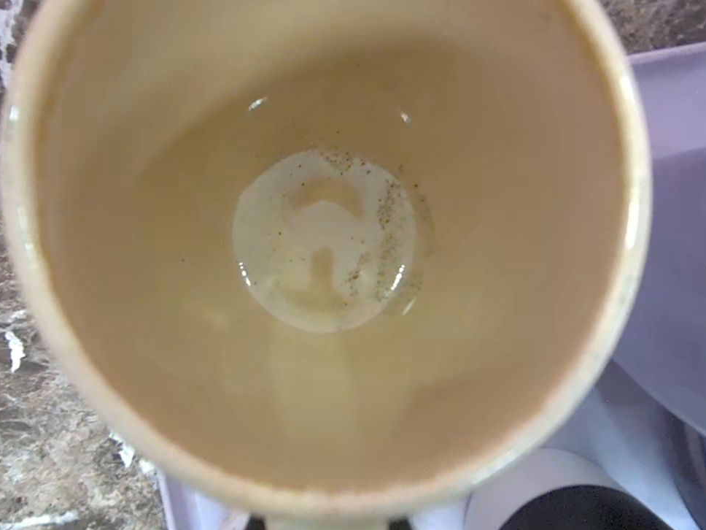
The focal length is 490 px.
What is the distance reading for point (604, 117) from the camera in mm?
67

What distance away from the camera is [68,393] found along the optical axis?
207 millimetres

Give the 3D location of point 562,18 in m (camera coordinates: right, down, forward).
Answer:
(0.028, -0.032, 0.067)

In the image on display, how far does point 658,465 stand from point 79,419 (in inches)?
9.84

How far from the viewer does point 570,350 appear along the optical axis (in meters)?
0.066

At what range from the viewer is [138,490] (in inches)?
8.54

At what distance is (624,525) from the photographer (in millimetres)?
167

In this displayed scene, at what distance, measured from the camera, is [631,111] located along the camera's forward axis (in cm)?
6.4

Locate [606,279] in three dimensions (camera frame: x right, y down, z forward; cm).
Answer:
(3.2, 0.2, 6.5)

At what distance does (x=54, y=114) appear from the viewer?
6.0 cm

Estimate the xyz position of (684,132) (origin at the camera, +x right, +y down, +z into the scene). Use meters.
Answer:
(0.129, -0.049, 0.197)

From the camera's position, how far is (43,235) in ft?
0.191

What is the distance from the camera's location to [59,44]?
0.190 feet

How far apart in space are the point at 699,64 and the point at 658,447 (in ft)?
0.480

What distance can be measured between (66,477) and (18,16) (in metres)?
0.181
